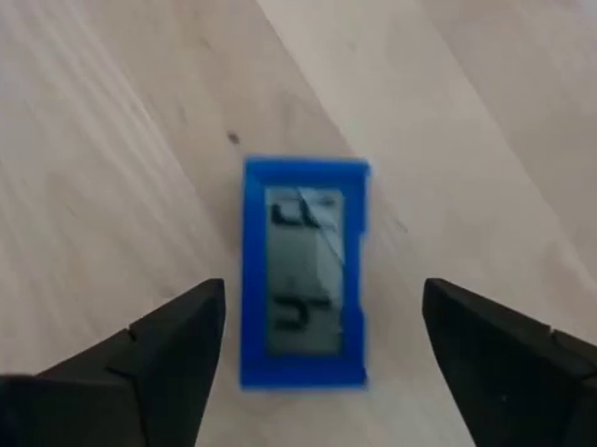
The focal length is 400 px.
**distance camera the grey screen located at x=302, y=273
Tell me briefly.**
Close to 11.2 centimeters.

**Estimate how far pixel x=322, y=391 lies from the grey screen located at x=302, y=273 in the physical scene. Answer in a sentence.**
The distance is about 4.0 centimeters.

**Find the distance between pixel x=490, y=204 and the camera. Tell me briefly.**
Approximately 13.3 centimeters.

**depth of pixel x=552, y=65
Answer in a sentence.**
It's about 13.9 centimeters away.

